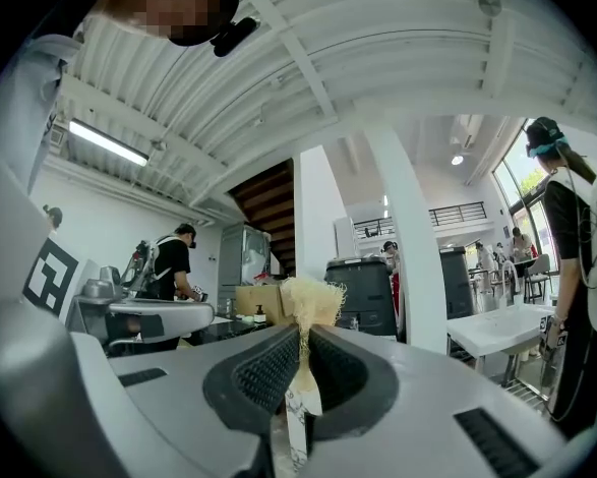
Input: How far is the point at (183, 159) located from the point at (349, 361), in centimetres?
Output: 338.3
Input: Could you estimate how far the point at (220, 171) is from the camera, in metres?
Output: 2.530
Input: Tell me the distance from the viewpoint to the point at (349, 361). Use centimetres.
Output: 6.1
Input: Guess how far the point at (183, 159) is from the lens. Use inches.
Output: 88.3
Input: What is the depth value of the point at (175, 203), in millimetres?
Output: 3164
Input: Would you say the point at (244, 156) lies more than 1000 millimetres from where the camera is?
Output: Yes
